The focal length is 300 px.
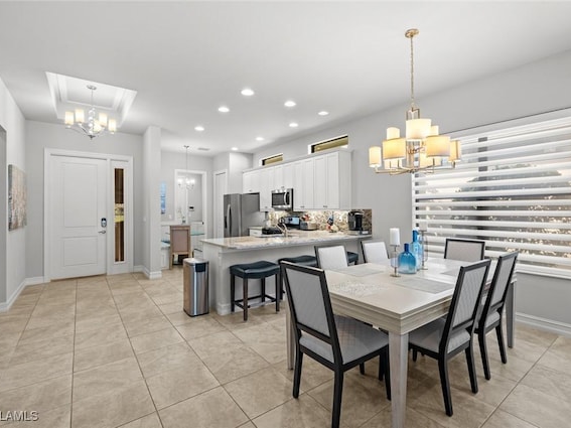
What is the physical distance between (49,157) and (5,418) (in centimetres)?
501

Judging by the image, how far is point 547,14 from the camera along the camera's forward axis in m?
2.48

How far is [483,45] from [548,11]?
532 mm

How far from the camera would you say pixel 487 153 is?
360cm

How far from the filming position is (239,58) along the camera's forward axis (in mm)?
3193

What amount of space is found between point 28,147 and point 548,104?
765cm

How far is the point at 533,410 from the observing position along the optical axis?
1.95m

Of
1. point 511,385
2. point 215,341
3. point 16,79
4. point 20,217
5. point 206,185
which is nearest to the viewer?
point 511,385

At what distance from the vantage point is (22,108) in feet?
15.7

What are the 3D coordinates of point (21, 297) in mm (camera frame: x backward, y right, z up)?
(-4615, -3939, -1249)

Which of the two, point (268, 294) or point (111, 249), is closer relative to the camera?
point (268, 294)

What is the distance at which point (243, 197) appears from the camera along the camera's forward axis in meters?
7.41

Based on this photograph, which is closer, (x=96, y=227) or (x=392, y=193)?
(x=392, y=193)

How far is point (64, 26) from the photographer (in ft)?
8.72

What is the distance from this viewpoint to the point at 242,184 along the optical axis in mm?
8109

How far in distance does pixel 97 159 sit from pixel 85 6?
4269 millimetres

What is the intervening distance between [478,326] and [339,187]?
3.30 meters

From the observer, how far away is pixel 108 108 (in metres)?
5.31

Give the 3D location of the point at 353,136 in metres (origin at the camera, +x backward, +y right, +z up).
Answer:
(-5.34, 1.21, 1.37)

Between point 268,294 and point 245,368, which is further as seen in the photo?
point 268,294

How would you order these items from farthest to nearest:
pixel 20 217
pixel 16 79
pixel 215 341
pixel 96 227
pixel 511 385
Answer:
pixel 96 227 > pixel 20 217 > pixel 16 79 > pixel 215 341 > pixel 511 385

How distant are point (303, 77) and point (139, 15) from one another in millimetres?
1796

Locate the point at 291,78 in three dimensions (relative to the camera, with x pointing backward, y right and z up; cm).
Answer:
(-364, 8, 163)
